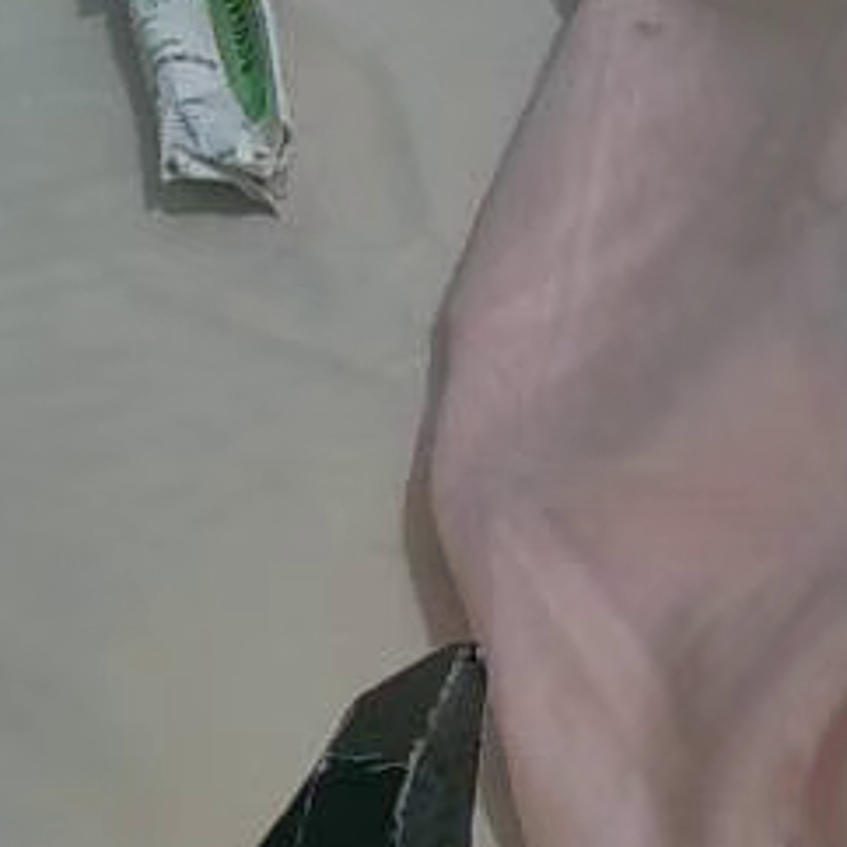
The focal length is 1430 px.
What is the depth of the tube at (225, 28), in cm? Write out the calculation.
Physical size ≈ 3.8 cm
Edges: (139, 51), (274, 16)
Size in the image = √((274 - 139)² + (51 - 16)²) = 139 px
Depth = focal length · physical size / size in the image = 1430 · 3.8 / 139 = 39.1 cm
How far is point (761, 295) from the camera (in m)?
0.29
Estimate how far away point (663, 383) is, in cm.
29.7
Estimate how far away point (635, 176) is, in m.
0.35
